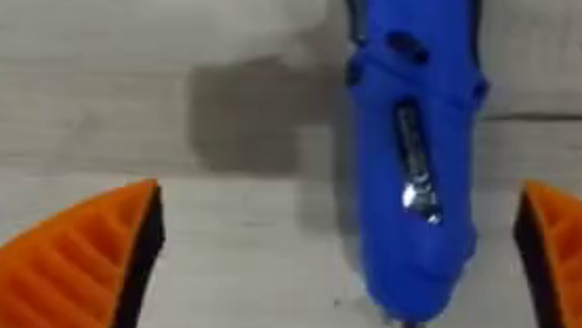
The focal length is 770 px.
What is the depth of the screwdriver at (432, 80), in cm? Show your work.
Actual span: about 5.4 cm
Edge pixels: (347, 82), (484, 80)
Span in pixels = sqrt((484 - 347)^2 + (82 - 80)^2) = 137 px
Depth = focal length * actual span / span in pixels = 770 * 5.4 / 137 = 30.4 cm
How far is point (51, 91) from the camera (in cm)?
33.0
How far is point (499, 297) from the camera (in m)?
0.364
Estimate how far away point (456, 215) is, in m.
0.310
